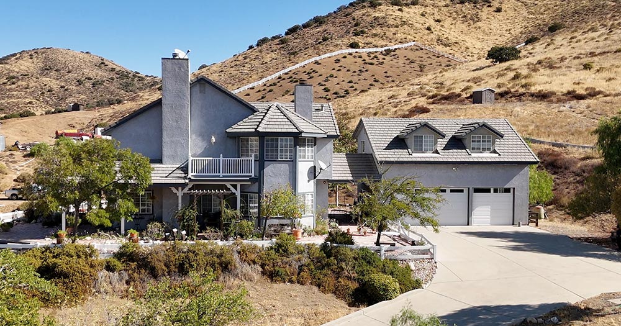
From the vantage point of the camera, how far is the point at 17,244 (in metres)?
19.5

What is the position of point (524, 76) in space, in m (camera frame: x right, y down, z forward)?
(28.35, -11.52, 64.12)

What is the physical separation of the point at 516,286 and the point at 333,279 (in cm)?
649

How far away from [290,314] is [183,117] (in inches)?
488

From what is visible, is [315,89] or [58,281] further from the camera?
[315,89]

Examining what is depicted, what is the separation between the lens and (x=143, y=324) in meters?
9.87

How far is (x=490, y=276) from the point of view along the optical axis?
58.7 feet

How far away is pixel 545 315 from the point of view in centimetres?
1374

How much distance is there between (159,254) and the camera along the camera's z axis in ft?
62.5

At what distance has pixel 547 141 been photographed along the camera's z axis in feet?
136

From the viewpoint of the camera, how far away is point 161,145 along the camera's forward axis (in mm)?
24766

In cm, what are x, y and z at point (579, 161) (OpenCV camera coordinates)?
(2015, -9, 3622)

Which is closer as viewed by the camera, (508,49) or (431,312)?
(431,312)

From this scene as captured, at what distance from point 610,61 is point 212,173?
60328 mm

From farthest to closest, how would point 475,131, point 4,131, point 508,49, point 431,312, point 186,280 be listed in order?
point 508,49 → point 4,131 → point 475,131 → point 186,280 → point 431,312

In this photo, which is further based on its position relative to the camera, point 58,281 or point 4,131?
point 4,131

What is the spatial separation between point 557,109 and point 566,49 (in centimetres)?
3152

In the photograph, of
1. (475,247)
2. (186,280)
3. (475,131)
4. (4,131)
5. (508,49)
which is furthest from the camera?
(508,49)

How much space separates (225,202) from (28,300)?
564 inches

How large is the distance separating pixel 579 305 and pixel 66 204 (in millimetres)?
19076

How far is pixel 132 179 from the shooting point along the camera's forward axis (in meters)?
21.0

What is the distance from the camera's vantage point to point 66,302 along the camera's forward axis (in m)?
16.8

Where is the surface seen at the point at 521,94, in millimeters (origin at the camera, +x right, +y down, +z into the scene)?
(24948, -8059, 57094)
